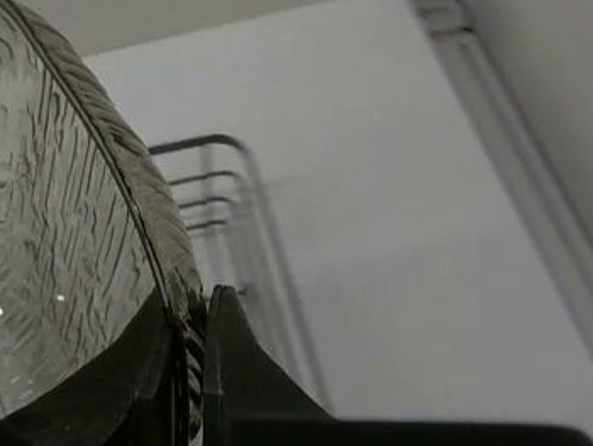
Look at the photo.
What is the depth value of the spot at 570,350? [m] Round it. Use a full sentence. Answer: The depth of the spot at 570,350 is 0.52 m.
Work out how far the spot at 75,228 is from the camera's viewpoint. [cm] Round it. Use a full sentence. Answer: The distance between the lens and the spot at 75,228 is 17 cm.
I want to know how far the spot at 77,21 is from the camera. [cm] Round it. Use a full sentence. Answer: Along the camera's viewing axis, the spot at 77,21 is 56 cm out.
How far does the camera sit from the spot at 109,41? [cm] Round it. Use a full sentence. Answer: Along the camera's viewing axis, the spot at 109,41 is 59 cm out.
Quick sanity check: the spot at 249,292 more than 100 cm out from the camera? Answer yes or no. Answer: no
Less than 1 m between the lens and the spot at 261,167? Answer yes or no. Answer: yes
